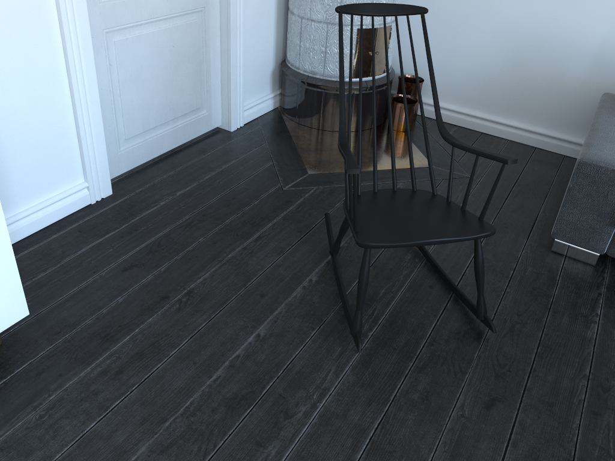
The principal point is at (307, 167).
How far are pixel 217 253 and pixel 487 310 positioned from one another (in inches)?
44.1

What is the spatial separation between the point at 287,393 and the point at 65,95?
152 centimetres

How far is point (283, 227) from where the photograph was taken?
8.05ft

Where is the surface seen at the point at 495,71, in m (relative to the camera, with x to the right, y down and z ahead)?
(1.20, -0.61, 3.37)

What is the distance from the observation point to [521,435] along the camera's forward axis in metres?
1.59

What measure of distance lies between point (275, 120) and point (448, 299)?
180cm

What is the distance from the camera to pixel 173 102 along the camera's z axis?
114 inches

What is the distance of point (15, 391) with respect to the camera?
1.62 metres

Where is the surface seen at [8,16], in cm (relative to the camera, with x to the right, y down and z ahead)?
(-110, -55, 194)

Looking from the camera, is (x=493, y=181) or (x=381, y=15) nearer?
(x=381, y=15)

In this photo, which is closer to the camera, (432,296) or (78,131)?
(432,296)

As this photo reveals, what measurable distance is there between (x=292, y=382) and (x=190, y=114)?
1.80 meters

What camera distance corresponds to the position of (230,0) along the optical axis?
2926mm

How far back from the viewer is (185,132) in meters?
3.06

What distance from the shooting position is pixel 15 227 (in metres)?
2.21

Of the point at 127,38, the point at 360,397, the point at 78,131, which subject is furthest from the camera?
the point at 127,38

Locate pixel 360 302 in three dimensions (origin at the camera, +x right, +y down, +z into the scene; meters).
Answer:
(0.18, 0.46, 1.82)

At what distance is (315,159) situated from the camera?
3056 mm

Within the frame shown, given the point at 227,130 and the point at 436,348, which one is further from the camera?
the point at 227,130

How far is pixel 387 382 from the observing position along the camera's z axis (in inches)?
68.3

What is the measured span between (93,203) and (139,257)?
0.50 metres

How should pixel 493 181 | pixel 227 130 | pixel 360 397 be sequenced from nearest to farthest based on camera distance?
1. pixel 360 397
2. pixel 493 181
3. pixel 227 130

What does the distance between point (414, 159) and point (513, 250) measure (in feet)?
2.92
